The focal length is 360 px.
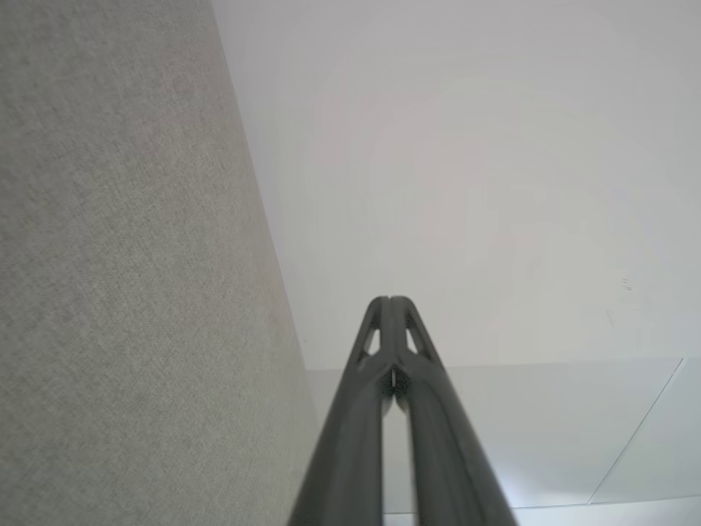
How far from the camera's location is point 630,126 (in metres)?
0.433

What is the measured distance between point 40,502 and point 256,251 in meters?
0.249

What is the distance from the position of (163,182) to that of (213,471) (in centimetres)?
20.7

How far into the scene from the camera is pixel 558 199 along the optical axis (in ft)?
1.652

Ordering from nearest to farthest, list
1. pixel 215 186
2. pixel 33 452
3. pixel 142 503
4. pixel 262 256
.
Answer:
pixel 33 452, pixel 142 503, pixel 215 186, pixel 262 256

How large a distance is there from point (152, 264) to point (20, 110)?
0.097m

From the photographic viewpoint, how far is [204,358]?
0.868 ft

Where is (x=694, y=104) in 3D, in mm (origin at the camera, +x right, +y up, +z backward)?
(460, 214, -408)

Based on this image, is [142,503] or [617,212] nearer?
[142,503]

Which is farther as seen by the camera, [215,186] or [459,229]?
[459,229]

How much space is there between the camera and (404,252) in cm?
60.1

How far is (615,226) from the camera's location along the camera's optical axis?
1.686ft

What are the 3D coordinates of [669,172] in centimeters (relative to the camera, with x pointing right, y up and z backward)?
(46.3, 13.2, -45.8)

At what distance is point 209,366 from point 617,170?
56.4cm

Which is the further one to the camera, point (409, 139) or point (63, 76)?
point (409, 139)

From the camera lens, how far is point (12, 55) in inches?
5.48

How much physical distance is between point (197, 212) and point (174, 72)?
96 millimetres

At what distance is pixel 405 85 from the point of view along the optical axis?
46.1 cm

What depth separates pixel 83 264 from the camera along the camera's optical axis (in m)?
0.172

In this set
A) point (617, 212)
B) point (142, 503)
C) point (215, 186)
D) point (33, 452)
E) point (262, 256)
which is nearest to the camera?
point (33, 452)

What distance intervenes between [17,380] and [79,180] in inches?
3.43

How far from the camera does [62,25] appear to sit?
0.528ft

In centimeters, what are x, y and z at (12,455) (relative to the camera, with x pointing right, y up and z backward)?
(-12.8, -7.3, -14.1)
